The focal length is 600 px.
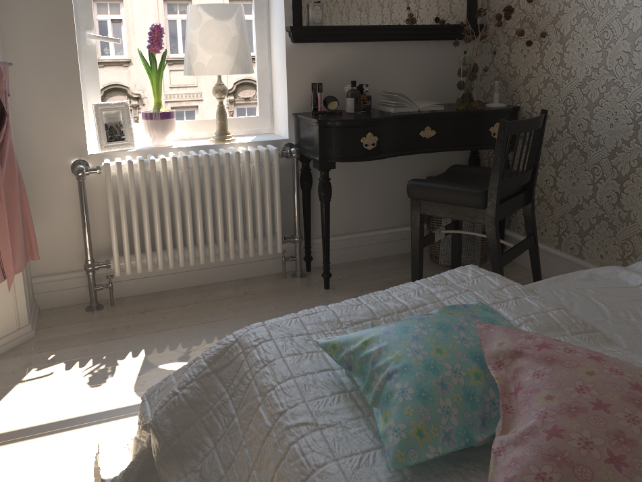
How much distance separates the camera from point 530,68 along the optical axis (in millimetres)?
2867

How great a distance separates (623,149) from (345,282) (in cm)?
138

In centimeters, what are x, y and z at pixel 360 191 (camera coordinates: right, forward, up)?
(21, 318, 26)

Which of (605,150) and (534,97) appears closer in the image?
(605,150)

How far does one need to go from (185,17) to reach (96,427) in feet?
6.30

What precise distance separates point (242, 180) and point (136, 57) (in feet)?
2.63

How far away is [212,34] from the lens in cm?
263

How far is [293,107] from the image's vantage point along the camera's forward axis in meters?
2.92

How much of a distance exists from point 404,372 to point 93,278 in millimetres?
2062

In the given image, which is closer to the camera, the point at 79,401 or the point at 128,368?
the point at 79,401

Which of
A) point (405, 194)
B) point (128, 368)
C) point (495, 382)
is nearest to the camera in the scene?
point (495, 382)

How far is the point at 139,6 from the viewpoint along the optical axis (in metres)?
2.75

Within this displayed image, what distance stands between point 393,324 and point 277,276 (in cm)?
201

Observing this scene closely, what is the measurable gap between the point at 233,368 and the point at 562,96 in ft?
6.93

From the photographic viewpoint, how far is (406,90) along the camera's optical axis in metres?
3.12

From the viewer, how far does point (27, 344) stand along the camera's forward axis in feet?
7.97

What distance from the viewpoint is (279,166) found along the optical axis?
298 centimetres

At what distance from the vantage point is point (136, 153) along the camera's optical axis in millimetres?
2705

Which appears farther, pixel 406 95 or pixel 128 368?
pixel 406 95

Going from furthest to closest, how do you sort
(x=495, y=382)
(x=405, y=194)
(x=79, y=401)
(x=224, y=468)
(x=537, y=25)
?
1. (x=405, y=194)
2. (x=537, y=25)
3. (x=79, y=401)
4. (x=224, y=468)
5. (x=495, y=382)

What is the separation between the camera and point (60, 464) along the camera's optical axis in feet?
5.72

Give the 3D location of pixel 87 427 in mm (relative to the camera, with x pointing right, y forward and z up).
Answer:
(-722, 1904, -571)

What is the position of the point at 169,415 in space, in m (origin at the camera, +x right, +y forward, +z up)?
(-0.33, 1.33, -0.37)
